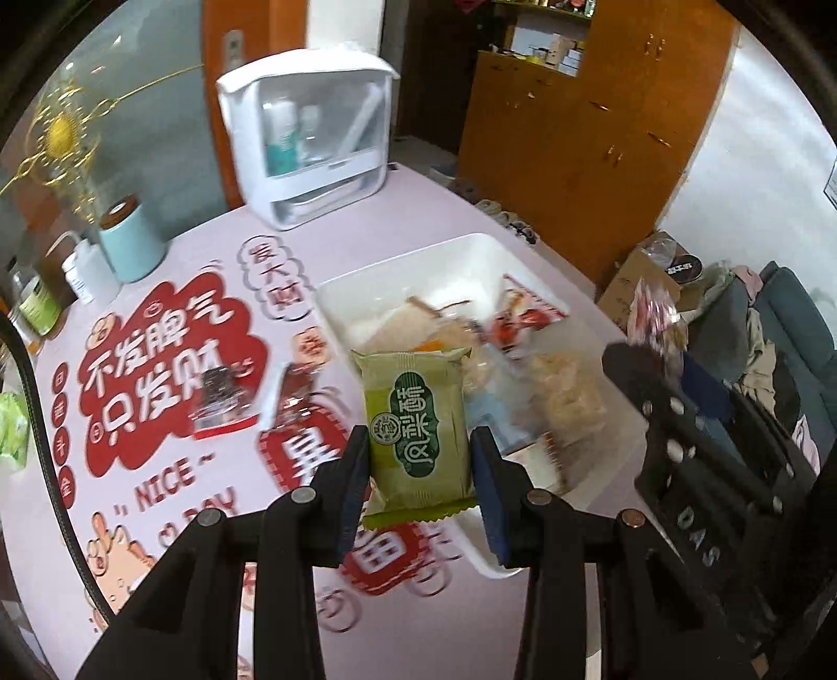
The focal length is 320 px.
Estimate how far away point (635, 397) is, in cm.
10.9
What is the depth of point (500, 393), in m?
0.349
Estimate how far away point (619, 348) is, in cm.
12.7
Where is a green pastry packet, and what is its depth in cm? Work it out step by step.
Position in the image: (414, 391)
Edges: (369, 440), (466, 436)
Apparent span = √((466 - 369)² + (440 - 436)²) = 97 px
Real span ≈ 3.4 cm
Distance from the camera = focal length · real span / apparent span = 320 · 3.4 / 97 = 11.2 cm
